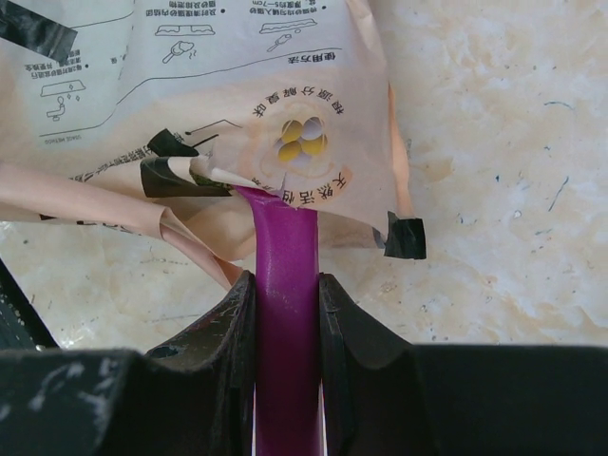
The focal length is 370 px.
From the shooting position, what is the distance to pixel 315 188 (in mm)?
129

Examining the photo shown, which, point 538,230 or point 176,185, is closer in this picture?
point 176,185

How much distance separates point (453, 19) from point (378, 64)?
4.36 inches

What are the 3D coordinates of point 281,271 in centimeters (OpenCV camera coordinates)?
(-0.8, 1.4, 12.8)

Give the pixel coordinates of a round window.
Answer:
[302, 141]

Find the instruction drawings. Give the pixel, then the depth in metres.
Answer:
(190, 33), 0.156 metres

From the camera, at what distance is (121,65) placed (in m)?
0.174

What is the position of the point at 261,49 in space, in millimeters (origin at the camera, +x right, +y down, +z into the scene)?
(-17, -74, 151)

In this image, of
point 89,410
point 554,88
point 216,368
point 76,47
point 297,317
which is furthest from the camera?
point 554,88

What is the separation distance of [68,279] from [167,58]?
176 mm

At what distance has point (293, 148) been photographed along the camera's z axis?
5.25 inches

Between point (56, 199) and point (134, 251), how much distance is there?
118 mm

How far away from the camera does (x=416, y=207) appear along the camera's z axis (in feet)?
0.774

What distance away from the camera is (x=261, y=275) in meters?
0.129

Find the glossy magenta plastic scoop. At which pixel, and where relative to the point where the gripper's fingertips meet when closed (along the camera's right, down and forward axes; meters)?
(285,242), offset (-0.003, -0.016, -0.018)

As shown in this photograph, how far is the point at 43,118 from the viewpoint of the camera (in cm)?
17.7

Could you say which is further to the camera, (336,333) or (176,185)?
(176,185)

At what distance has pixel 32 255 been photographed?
0.826ft

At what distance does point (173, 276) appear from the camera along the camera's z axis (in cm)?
24.6

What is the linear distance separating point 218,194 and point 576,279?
226 millimetres
